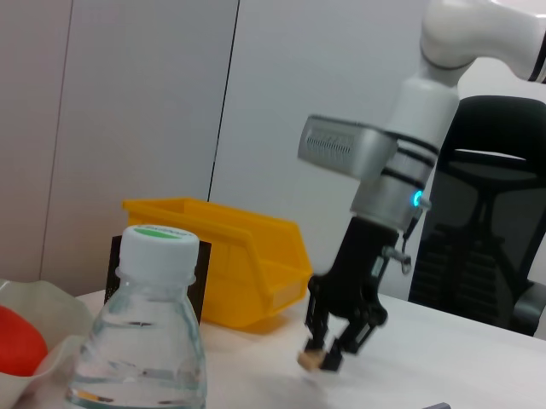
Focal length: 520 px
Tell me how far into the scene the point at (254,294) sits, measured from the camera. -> 575 millimeters
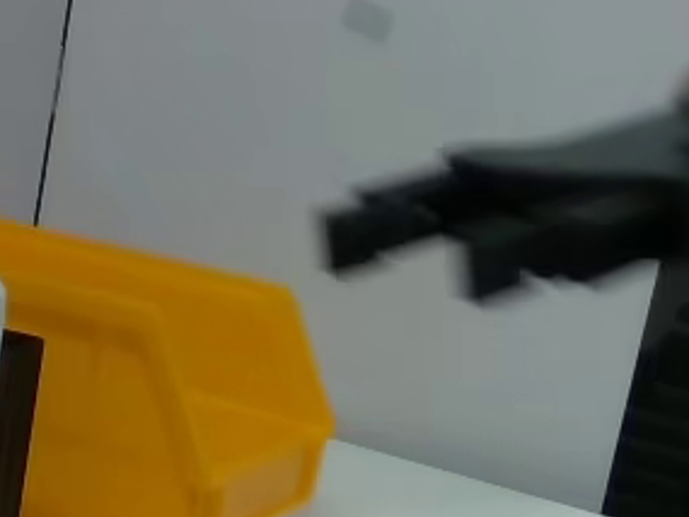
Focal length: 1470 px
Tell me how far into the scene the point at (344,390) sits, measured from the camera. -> 938 millimeters
